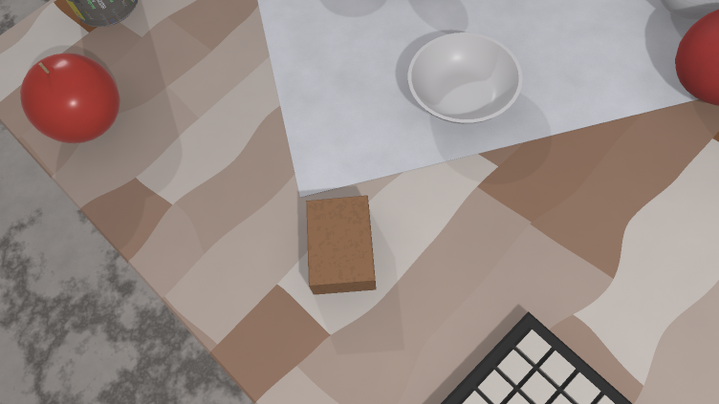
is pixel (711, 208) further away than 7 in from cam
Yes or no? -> Yes
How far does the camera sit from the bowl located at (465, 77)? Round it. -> The camera is 19 in from the bowl located at (465, 77).
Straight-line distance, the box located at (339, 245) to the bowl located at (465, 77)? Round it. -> Somewhere around 8 in.
